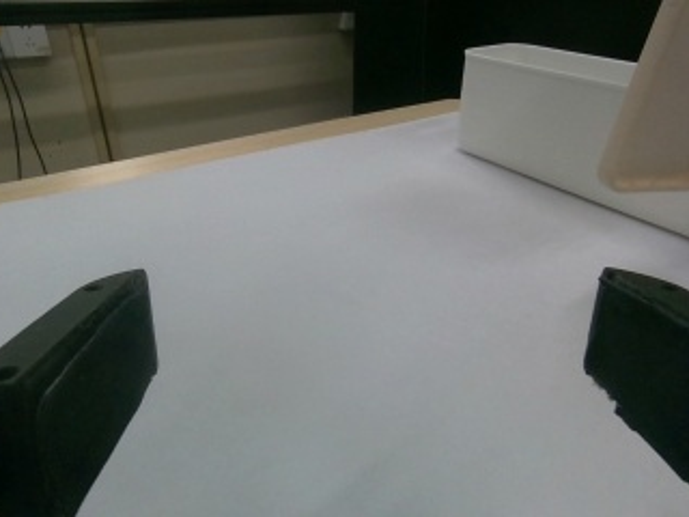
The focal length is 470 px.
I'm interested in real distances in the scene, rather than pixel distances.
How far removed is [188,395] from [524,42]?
1.287 m

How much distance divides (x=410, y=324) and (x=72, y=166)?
1405mm

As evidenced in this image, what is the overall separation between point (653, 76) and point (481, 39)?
1201mm

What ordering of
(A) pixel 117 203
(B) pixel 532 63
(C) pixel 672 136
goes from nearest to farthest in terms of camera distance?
(C) pixel 672 136 < (A) pixel 117 203 < (B) pixel 532 63

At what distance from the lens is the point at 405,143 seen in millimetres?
489

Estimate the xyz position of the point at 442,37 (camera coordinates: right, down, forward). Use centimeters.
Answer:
(29.1, -65.9, 140.8)

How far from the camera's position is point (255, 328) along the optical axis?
0.246 m

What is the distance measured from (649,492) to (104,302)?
0.208 meters

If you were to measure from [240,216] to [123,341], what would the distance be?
27.2 centimetres

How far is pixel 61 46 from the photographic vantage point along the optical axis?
118.8 centimetres

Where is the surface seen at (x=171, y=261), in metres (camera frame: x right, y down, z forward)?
(-0.110, 0.002, 0.291)

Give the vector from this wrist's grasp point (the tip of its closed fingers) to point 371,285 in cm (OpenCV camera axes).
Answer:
(1.2, 0.9, 17.0)

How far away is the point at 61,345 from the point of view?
0.064 metres

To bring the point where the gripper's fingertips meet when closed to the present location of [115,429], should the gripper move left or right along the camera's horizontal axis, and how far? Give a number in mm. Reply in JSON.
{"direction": "left", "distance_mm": 42}

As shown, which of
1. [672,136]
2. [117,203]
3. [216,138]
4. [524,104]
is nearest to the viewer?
[672,136]

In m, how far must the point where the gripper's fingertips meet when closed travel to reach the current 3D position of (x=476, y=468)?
0.115

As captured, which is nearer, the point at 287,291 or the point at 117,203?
the point at 287,291

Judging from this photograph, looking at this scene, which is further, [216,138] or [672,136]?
[216,138]

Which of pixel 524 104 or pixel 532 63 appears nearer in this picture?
pixel 524 104

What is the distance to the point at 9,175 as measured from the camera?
4.049 ft

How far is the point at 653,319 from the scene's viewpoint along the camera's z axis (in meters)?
0.079

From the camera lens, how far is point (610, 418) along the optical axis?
21.1 centimetres

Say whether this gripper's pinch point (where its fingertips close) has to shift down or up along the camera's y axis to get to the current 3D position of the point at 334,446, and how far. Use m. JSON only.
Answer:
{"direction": "down", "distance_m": 0.069}

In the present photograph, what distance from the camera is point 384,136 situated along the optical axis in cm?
50.2

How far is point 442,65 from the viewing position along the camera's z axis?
4.723 feet

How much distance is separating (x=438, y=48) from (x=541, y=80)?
116.4 cm

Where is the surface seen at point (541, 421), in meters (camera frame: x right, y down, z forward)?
(0.086, 0.071, 0.207)
